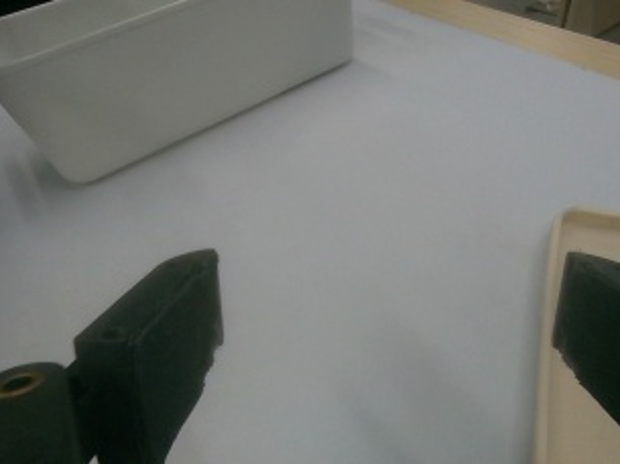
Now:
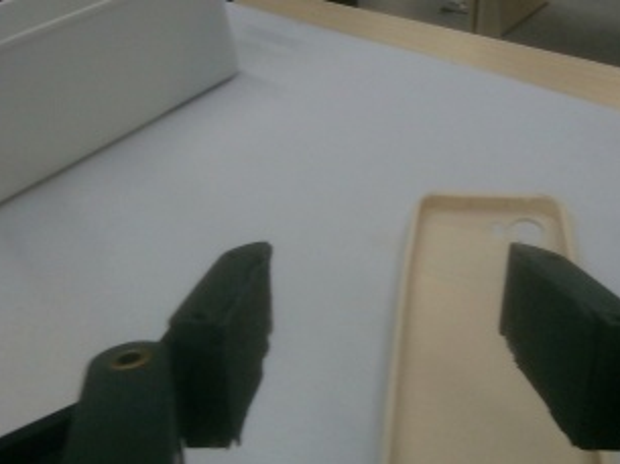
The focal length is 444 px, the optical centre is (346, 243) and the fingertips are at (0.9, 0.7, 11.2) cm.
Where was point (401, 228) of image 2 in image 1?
[537, 241]
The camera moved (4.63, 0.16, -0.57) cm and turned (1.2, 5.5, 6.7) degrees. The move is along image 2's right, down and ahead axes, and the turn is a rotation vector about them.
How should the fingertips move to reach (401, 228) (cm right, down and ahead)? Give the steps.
Same point in image 1: (537, 241)
Lens distortion: small
With the camera's turn undone = (537, 241) rotated by (-1.2, -5.5, -6.7) degrees = (487, 231)
Parallax in x = 487 - 401 = 86 px
Pixels from centre = 487 - 346 = 141 px
Depth = (focal length · move right - pixels from centre · move ahead) / parallax = (444 · 4.63 - 141 · (-0.57)) / 86 = (2055.72 - (-80.37)) / 86 = 2136.09 / 86 = 24.8 cm
Right of the camera = (x - centre x) · depth / focal length = (401 - 346) · 24.8 / 444 = 3.1 cm
Down from the camera = (y - centre y) · depth / focal length = (228 - 243) · 24.8 / 444 = -0.8 cm
From the fingertips = (right, down, depth) - fingertips = (3.1, -0.8, 24.8) - (0.9, 0.7, 11.2) = (2.2, -1.5, 13.6) cm
Between the fingers? no
